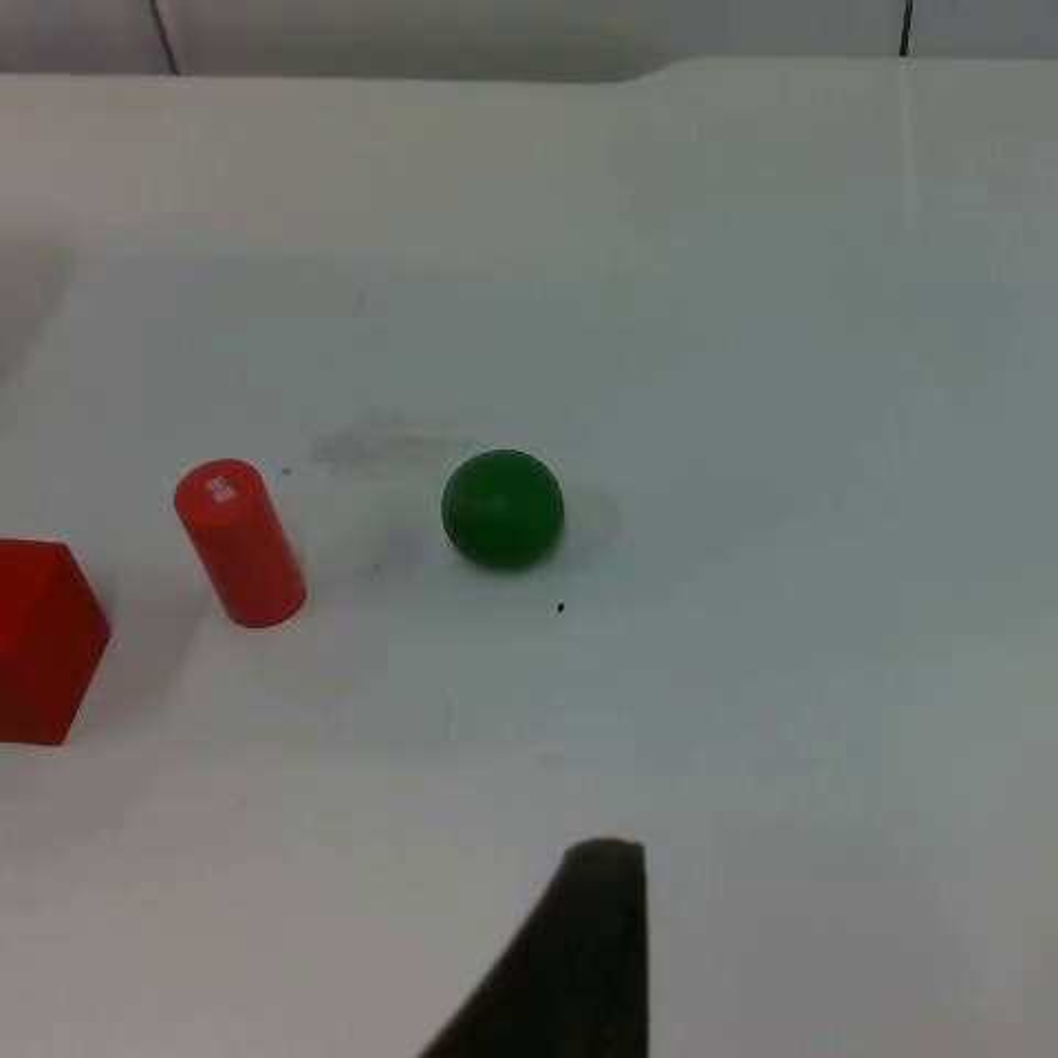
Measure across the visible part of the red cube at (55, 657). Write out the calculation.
Actual size ≈ 6.7 cm
Edge pixels: (55, 543), (55, 743)
Size in the image = 743 - 543 = 200 px
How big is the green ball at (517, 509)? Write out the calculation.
Actual size ≈ 4.3 cm
Edge pixels: (441, 509), (563, 509)
Size in the image = 563 - 441 = 122 px
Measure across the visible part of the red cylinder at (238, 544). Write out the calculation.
Actual size ≈ 2.7 cm
Edge pixels: (204, 562), (279, 525)
Size in the image = √((279 - 204)² + (562 - 525)²) = 84 px
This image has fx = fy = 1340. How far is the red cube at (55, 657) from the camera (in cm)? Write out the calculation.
Distance from the camera = focal length × actual size / size in the image = 1340 × 6.7 / 200 = 44.9 cm
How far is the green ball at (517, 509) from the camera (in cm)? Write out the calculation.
Distance from the camera = focal length × actual size / size in the image = 1340 × 4.3 / 122 = 47.2 cm
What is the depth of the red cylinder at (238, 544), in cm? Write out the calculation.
Distance from the camera = focal length × actual size / size in the image = 1340 × 2.7 / 84 = 43.1 cm
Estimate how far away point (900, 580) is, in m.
0.50
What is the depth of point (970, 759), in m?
0.45
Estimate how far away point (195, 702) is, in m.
0.46
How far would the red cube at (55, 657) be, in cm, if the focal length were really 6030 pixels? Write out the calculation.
Distance from the camera = focal length × actual size / size in the image = 6030 × 6.7 / 200 = 202.0 cm
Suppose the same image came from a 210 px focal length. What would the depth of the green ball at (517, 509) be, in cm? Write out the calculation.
Distance from the camera = focal length × actual size / size in the image = 210 × 4.3 / 122 = 7.4 cm
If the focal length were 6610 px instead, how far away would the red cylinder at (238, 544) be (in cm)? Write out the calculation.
Distance from the camera = focal length × actual size / size in the image = 6610 × 2.7 / 84 = 212.5 cm
